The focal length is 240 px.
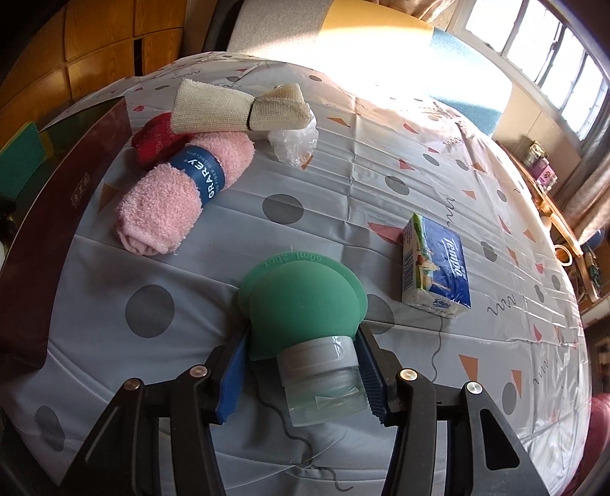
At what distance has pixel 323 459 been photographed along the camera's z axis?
89mm

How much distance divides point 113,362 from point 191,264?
3.04 inches

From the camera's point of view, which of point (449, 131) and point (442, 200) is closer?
point (442, 200)

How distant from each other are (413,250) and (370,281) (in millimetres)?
41

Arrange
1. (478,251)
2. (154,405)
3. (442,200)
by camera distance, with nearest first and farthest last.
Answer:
(154,405) < (478,251) < (442,200)

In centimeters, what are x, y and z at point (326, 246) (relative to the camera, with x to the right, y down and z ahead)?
(1.6, -1.4, 16.3)

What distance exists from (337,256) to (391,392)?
4.14 inches

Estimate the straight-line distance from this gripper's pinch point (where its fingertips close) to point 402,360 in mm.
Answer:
66

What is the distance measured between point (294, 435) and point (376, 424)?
1.84 inches

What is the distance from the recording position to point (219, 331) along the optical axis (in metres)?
0.116

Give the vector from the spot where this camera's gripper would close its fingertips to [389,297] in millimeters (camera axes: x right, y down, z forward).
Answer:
(58, -16, 24)

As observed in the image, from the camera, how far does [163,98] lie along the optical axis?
26.1 cm

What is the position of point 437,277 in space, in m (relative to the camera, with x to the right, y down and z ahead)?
(0.091, 0.008, 0.140)

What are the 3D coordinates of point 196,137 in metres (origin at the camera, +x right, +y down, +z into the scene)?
(-0.080, -0.096, 0.143)

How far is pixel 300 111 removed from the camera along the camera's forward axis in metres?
0.150

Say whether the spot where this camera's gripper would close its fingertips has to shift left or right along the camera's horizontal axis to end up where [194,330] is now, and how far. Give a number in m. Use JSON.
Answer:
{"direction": "left", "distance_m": 0.059}

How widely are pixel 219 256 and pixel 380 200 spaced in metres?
0.153

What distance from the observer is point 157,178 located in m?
0.112

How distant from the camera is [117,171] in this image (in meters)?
0.160

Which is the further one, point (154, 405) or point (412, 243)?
point (412, 243)

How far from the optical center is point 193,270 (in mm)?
130

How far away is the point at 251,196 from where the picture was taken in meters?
0.172

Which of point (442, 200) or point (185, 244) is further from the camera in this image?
point (442, 200)

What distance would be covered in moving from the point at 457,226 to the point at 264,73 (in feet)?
1.533

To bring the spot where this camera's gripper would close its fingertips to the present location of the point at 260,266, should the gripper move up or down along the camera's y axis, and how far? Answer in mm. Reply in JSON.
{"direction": "up", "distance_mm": 37}

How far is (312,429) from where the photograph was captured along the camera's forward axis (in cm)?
9.9

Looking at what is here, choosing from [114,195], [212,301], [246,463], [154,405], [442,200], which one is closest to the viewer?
[154,405]
